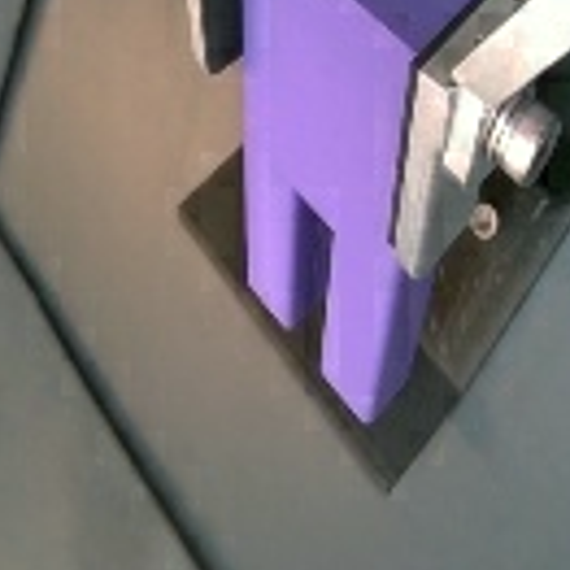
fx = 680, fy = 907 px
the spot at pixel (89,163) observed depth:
36.3 centimeters.
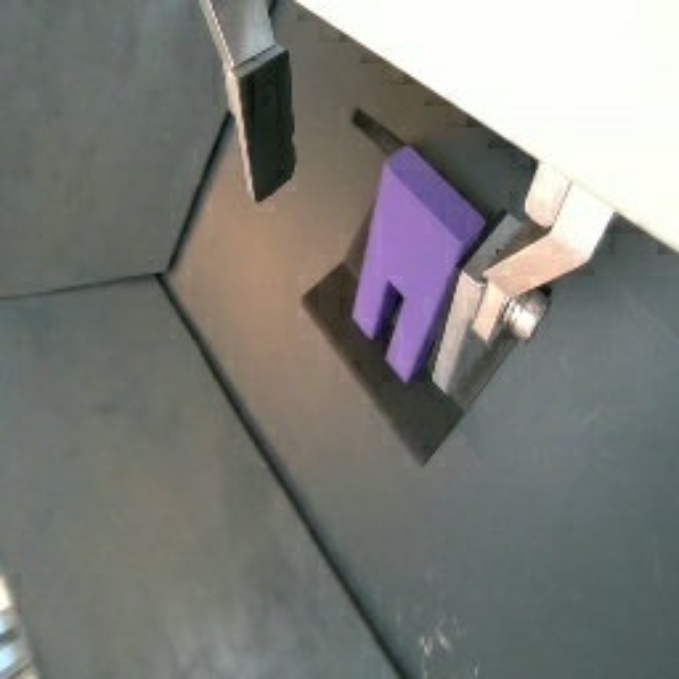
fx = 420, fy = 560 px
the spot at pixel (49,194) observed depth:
38.1 centimeters.
